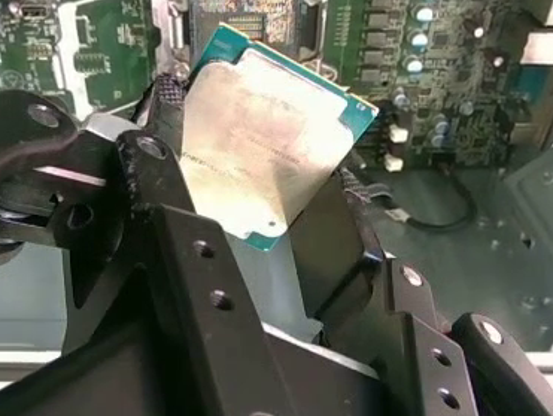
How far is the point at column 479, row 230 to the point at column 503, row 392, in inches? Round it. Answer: 10 inches.
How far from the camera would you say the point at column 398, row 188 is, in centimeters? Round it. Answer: 36 centimeters.
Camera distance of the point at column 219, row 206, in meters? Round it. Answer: 0.15 meters.
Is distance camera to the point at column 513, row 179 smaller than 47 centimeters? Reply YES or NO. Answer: YES.
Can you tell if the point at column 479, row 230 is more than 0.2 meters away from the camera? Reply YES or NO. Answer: YES.
